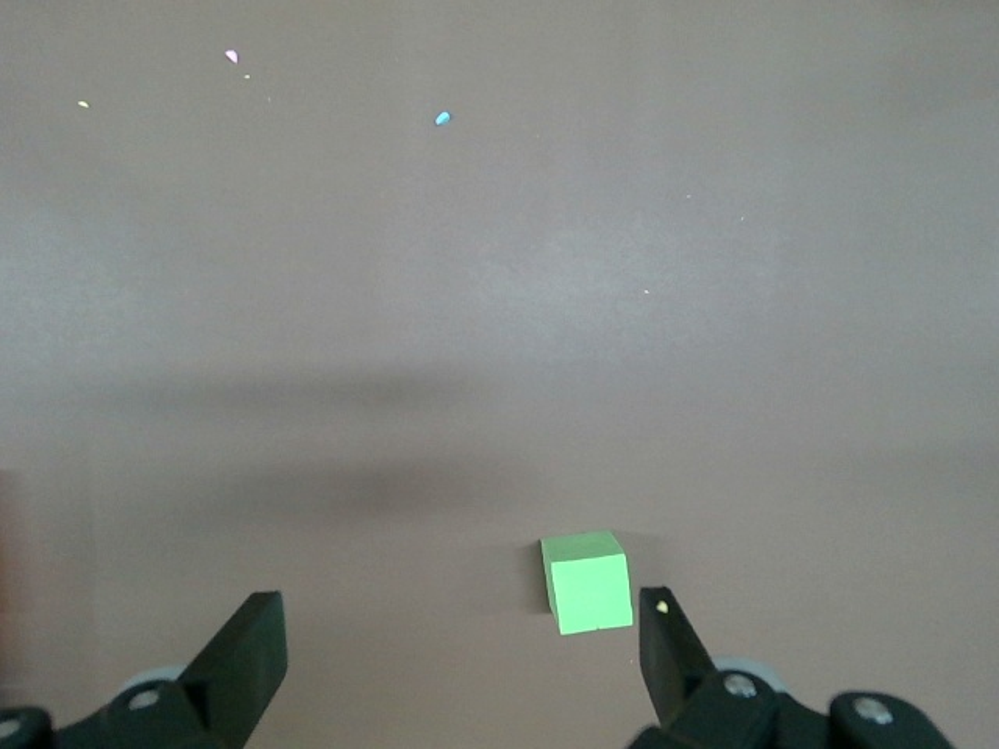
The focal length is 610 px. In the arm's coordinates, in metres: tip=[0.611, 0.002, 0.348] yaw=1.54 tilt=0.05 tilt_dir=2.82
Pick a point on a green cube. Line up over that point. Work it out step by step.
Green cube: pixel (586, 581)
Spot straight below the gripper: (481, 418)
Gap right in the picture ≈ 0.081 m
Gap up in the picture ≈ -0.123 m
Picture right, in the arm's axes = (cos(yaw), sin(yaw)) = (cos(1.54), sin(1.54)) = (0.031, 1.000)
Picture up, in the arm's axes = (-sin(yaw), cos(yaw)) = (-1.000, 0.031)
Move = gap right × picture right + gap up × picture up = 0.081 × (0.031, 1.000) + (-0.123) × (-1.000, 0.031) = (0.126, 0.077) m
Target = tip + move = (0.611, 0.002) + (0.126, 0.077) = (0.737, 0.079) m
Distance to move = √(0.126² + 0.077²) = 0.148 m
Already lined up (within 0.02 m)? 0.148 ≥ 0.02, so no
